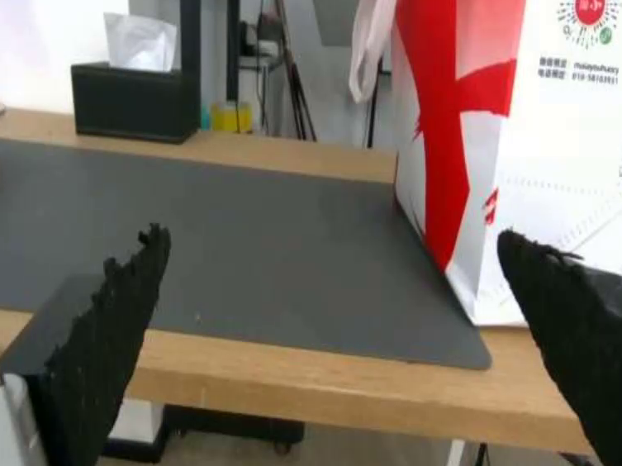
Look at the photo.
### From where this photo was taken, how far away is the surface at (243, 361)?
It's about 28.6 centimeters away.

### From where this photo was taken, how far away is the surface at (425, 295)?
It's about 37.9 centimeters away.

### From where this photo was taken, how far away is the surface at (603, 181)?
It's about 30.5 centimeters away.

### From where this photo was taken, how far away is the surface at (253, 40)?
It's about 227.1 centimeters away.

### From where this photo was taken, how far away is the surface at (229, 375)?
It's about 27.5 centimeters away.

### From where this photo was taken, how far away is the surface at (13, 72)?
It's about 87.7 centimeters away.

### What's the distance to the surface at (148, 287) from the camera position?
I'd estimate 11.1 centimeters.

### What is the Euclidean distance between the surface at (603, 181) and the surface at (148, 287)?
My estimate is 33.2 centimeters.

